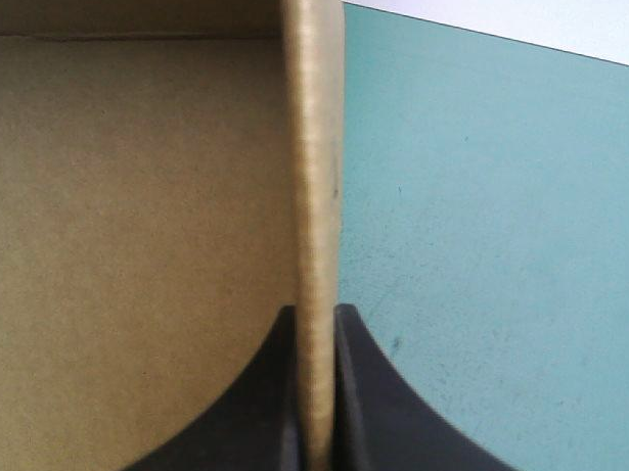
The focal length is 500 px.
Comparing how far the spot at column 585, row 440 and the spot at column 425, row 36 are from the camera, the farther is the spot at column 425, row 36.
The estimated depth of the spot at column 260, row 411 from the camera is 0.077 m.
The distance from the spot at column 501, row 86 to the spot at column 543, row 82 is 0.044 m.
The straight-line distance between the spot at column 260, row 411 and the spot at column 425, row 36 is 0.558 m.
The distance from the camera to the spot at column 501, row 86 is 0.529 m.
